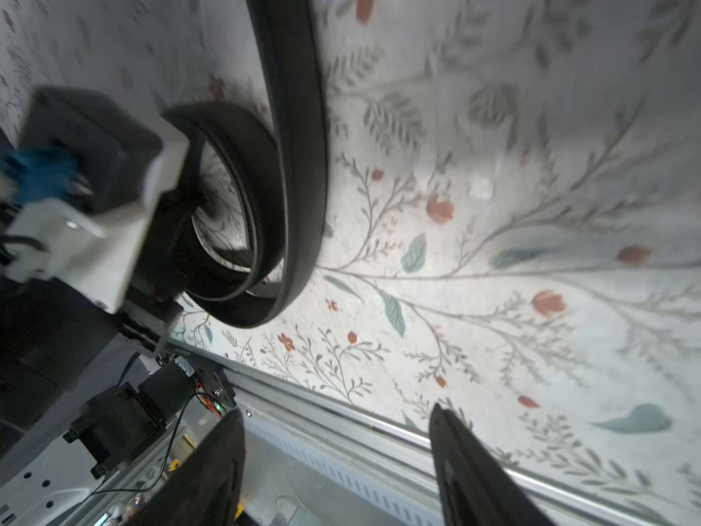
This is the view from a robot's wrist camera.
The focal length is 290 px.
The surface at (352, 313) is at a depth of 19.7 cm.
Comparing how far the surface at (234, 442) and the surface at (462, 132) are from the camera, the nearer is the surface at (234, 442).
The surface at (463, 276) and the surface at (688, 165) differ in depth, and the closer of them is the surface at (688, 165).
The estimated depth of the surface at (163, 105) from the camera is 20.8 cm.
